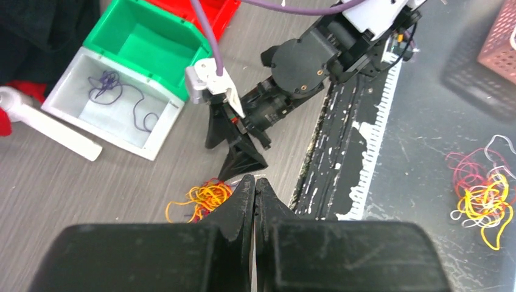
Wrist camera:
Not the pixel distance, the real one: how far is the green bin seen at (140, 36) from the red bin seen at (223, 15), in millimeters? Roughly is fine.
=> approx. 170 mm
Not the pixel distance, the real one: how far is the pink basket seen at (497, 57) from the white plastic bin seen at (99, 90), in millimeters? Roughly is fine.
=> approx. 817 mm
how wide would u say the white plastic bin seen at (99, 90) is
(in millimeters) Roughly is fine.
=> approx. 121 mm
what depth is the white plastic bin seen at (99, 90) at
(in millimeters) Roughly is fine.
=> approx. 496 mm
